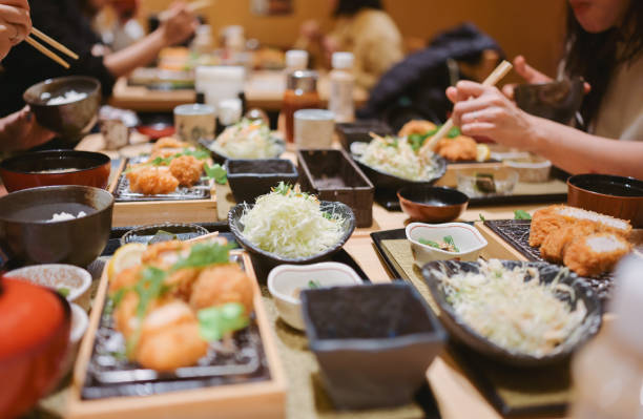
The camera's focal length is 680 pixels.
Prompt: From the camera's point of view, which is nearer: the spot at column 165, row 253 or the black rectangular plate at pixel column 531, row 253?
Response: the spot at column 165, row 253

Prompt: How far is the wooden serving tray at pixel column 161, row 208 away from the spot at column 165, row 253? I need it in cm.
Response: 23.3 cm

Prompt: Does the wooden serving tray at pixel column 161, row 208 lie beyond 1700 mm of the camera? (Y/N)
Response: N

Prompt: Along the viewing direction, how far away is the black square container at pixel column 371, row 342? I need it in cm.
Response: 56.3 cm

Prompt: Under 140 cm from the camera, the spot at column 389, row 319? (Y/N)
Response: Y

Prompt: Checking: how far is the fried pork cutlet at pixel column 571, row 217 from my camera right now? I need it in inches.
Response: 32.3 in

